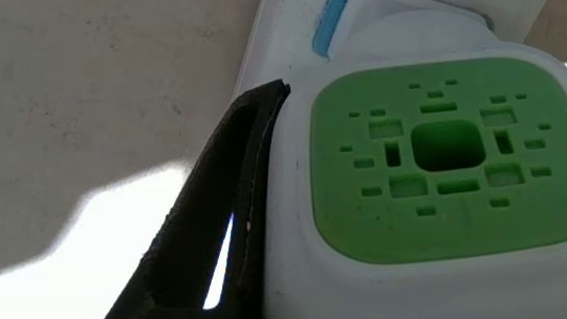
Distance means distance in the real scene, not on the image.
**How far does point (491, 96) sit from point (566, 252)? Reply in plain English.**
approx 2.6 centimetres

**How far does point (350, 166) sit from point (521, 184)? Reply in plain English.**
approx 2.1 centimetres

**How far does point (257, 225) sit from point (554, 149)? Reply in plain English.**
approx 3.9 centimetres

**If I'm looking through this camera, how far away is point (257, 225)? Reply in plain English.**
9.0 centimetres or so.

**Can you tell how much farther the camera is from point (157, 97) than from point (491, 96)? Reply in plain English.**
Around 10.5 centimetres deeper.

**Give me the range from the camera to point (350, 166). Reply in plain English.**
8.4 centimetres from the camera.

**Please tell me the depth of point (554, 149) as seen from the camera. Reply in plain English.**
I'd estimate 8.1 centimetres.

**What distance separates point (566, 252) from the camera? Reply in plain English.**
7.1 centimetres, roughly.

